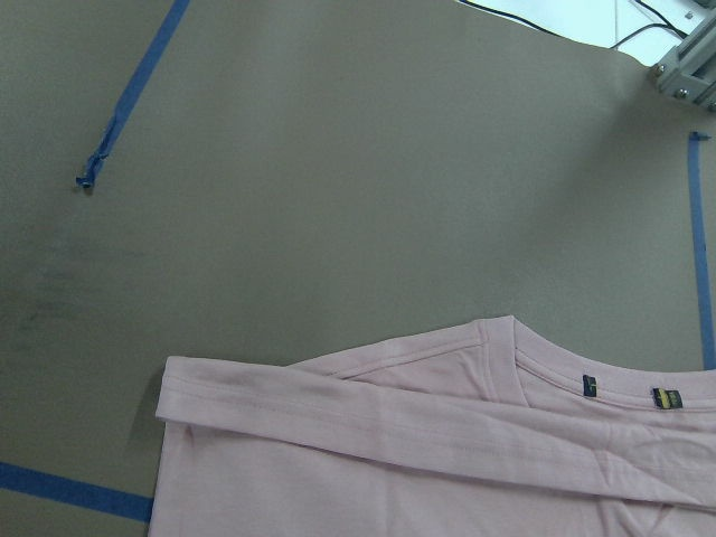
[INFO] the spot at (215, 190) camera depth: 314 millimeters
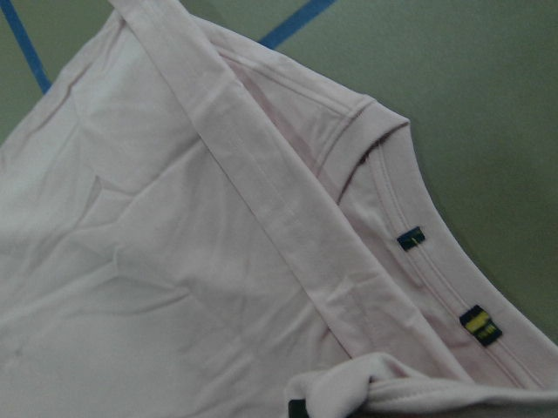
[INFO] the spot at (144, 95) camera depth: 268 millimeters
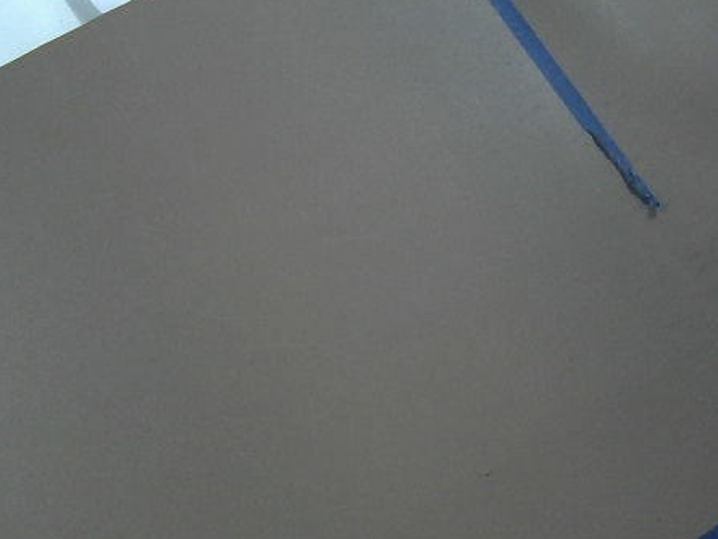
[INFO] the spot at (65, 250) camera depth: 398 millimeters
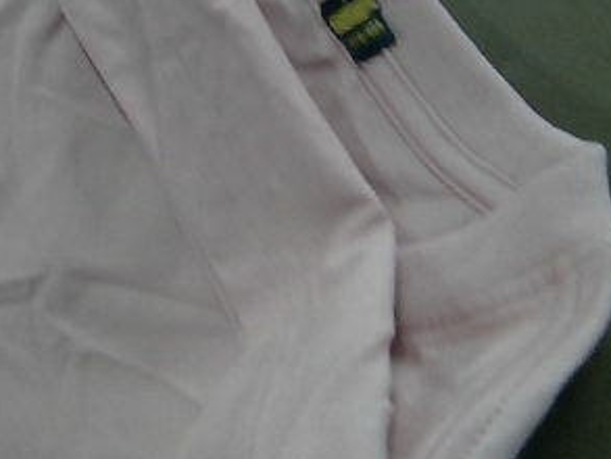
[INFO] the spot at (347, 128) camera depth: 226 millimeters
